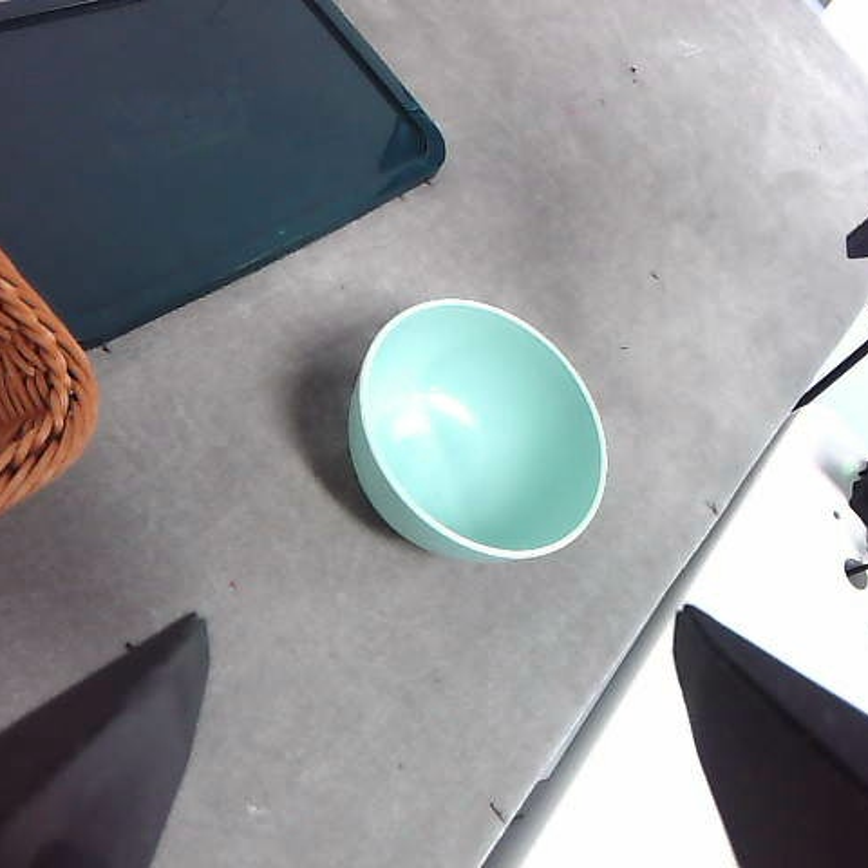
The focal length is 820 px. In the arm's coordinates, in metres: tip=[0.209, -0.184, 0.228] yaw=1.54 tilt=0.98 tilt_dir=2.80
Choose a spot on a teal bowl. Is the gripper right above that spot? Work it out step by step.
Teal bowl: at (476, 429)
Where the gripper would land: (202, 810)
Gap right in the picture ≈ 0.107 m
Gap up in the picture ≈ 0.176 m
Picture right, in the arm's axes = (cos(yaw), sin(yaw)) = (cos(1.54), sin(1.54)) = (0.031, 1.000)
Picture up, in the arm's axes = (-sin(yaw), cos(yaw)) = (-1.000, 0.031)
Move = gap right × picture right + gap up × picture up = 0.107 × (0.031, 1.000) + 0.176 × (-1.000, 0.031) = (-0.173, 0.112) m
New position = tip + move = (0.209, -0.184) + (-0.173, 0.112) = (0.036, -0.072) m
Length of the move = √((-0.173)² + 0.112²) = 0.206 m
Lined up (within 0.02 m)? 0.206 ≥ 0.02, so no
